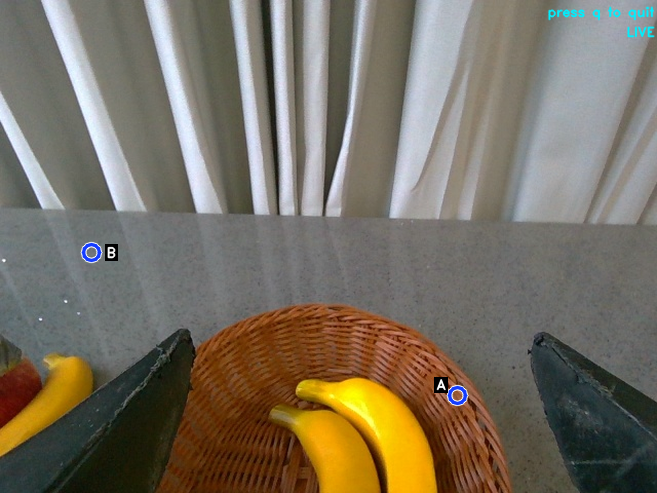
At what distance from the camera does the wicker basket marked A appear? Approx. 28.8 cm
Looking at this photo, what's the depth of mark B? Approx. 55.7 cm
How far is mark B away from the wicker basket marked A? Approx. 50.6 cm
